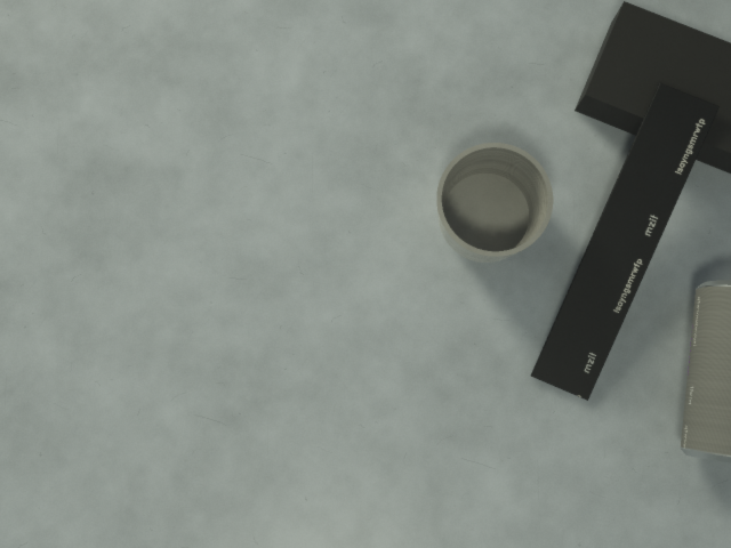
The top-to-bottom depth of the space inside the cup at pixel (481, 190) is 5.8cm.
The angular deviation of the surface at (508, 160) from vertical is 4 deg.
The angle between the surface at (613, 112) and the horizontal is 89 deg.
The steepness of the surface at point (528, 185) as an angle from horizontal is 86 deg.
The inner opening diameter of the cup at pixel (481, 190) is 7.3cm.
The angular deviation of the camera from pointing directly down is 7 deg.
